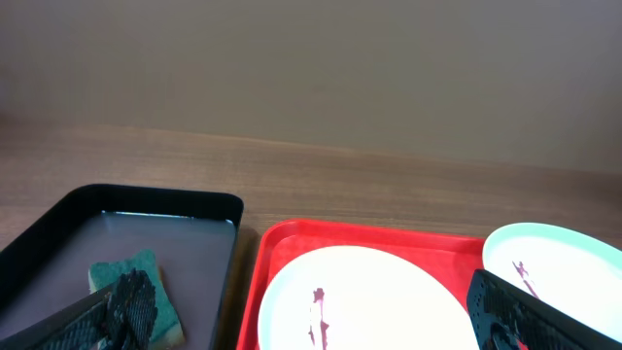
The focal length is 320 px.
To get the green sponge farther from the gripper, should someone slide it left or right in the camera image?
left
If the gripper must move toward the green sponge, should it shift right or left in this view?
left
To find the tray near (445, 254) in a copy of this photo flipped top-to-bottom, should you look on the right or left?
right
